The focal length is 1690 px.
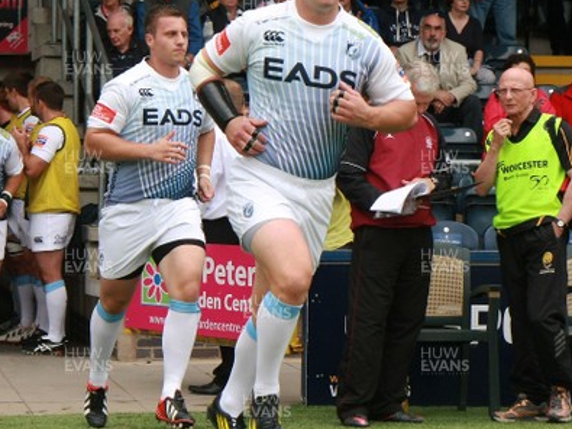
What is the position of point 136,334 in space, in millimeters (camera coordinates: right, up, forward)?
(-1202, -963, 13602)

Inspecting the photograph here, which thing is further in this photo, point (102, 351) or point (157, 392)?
point (157, 392)

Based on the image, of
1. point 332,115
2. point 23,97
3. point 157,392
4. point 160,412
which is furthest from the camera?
point 23,97

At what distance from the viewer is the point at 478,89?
16.3 m

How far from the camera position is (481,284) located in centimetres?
1129

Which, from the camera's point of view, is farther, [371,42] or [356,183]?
[356,183]

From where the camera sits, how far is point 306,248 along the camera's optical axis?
7511 millimetres

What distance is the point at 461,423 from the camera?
10.3 metres

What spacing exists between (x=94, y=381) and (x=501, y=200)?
2819 mm

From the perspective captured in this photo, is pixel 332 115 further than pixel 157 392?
No

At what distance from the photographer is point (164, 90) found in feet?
31.7

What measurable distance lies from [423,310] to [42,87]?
16.6 ft

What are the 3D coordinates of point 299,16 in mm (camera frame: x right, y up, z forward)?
(60, 916, 7809)

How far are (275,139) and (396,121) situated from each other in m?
0.56

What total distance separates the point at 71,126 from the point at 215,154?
10.2ft

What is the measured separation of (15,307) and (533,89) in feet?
23.7

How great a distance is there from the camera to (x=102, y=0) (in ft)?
53.0

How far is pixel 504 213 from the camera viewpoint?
34.7 ft

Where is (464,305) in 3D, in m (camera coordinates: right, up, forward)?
(1.16, -0.59, 11.01)

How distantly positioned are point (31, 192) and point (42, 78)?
976mm

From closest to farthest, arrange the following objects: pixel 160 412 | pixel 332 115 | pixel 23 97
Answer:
1. pixel 332 115
2. pixel 160 412
3. pixel 23 97

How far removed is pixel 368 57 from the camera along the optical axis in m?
7.82

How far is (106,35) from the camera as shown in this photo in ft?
52.9
